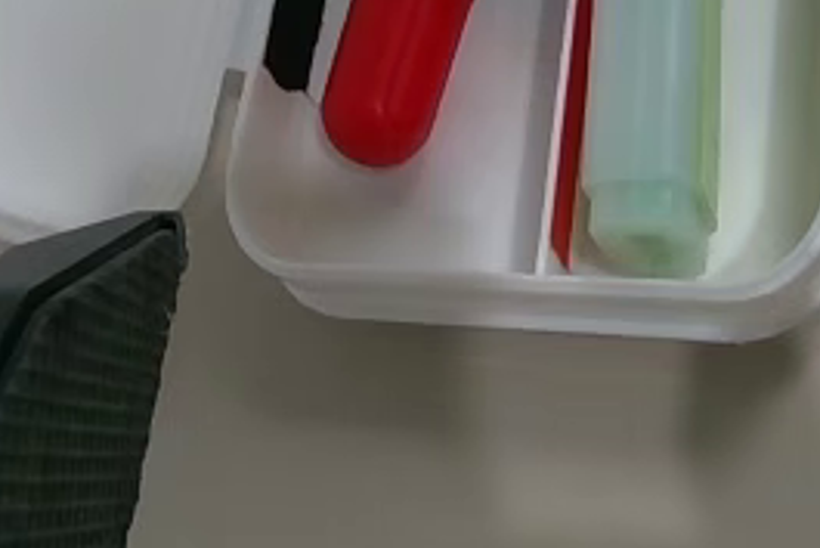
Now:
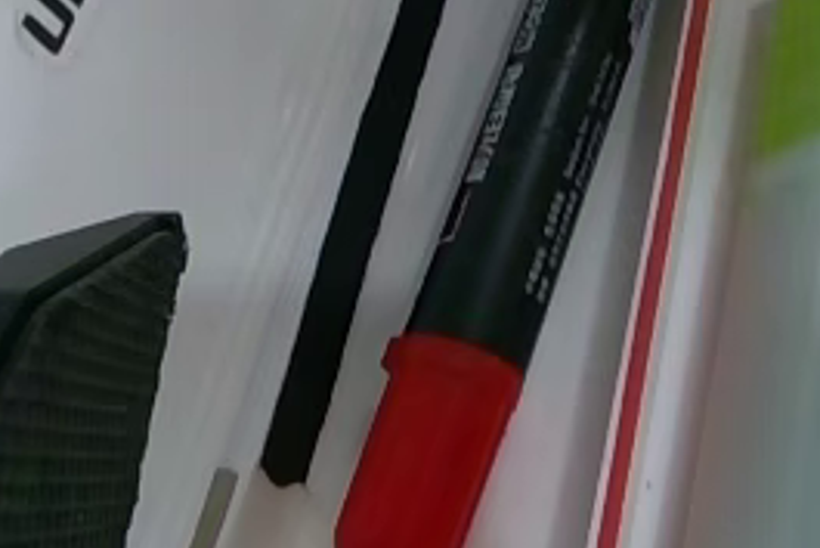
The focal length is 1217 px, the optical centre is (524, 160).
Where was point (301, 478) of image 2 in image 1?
[302, 81]
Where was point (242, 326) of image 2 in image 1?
out of view
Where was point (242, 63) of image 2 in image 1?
out of view
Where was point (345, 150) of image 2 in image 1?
out of view
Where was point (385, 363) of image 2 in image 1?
out of view
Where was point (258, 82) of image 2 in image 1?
out of view
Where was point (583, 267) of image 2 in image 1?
out of view
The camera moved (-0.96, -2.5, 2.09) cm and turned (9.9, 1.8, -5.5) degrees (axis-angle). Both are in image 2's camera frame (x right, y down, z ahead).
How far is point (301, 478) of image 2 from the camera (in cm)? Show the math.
In image 1: (302, 81)
Lens distortion: small
Corrected for the turn = (302, 81) rotated by (-9.9, -1.8, 5.5) degrees = (260, 269)
Shift in y = 269 - 478 = -209 px
Pixels from centre = 269 - 160 = 109 px
Depth = (focal length * move down - pixels from centre * move ahead) / shift = (1217 * (-2.5) - 109 * 2.09) / (-209) = (-3042.5 - 227.81) / (-209) = -3270.31 / (-209) = 15.6 cm
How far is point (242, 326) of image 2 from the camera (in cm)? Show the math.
In image 1: out of view, so can't triangulate
Estimated depth ≈ 15.2 cm
